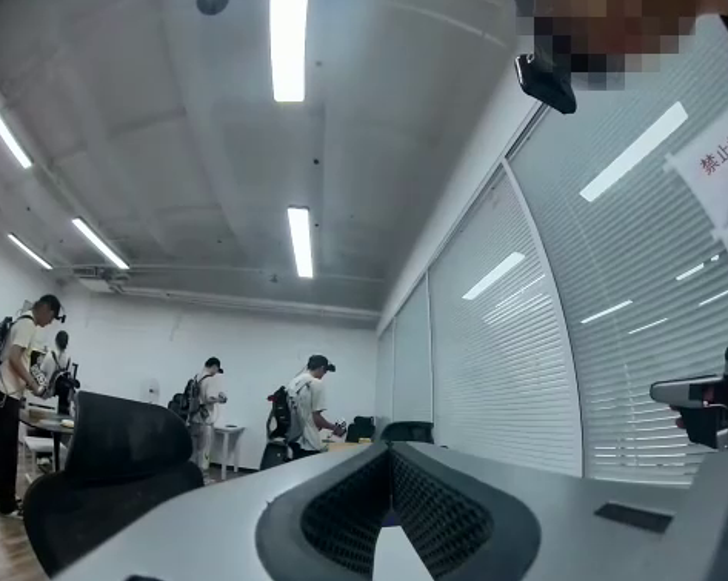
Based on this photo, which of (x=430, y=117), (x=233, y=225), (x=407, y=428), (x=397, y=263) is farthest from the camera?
(x=233, y=225)

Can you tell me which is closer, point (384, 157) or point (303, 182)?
point (384, 157)

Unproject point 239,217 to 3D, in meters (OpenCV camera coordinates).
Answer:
(-1.856, -1.124, 3.309)

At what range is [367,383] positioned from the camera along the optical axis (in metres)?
3.676

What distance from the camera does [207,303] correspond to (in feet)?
12.406

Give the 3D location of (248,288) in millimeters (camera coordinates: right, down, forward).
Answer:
(-2110, -81, 4114)

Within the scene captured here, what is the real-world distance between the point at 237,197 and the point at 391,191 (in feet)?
6.762

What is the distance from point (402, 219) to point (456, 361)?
7.274 feet

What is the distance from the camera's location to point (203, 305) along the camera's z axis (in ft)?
12.965

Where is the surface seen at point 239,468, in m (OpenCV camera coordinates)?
(-2.044, 2.686, 2.805)

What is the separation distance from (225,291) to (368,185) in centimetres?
318.4

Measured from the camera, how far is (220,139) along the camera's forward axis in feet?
7.326

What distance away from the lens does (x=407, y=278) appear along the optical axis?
2.504 metres

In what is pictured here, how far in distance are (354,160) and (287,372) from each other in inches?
125.96

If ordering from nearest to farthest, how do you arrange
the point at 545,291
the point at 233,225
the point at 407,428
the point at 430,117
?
the point at 545,291 → the point at 407,428 → the point at 430,117 → the point at 233,225

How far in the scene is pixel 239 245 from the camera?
3863 mm

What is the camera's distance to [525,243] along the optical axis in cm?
85.4

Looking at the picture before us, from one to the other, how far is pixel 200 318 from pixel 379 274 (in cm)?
333.8

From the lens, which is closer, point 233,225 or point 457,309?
point 457,309

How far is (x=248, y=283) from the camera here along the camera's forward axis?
4.148 m

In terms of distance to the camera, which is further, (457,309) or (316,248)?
(316,248)

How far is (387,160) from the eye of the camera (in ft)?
7.674

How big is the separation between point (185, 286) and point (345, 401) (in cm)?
373.2
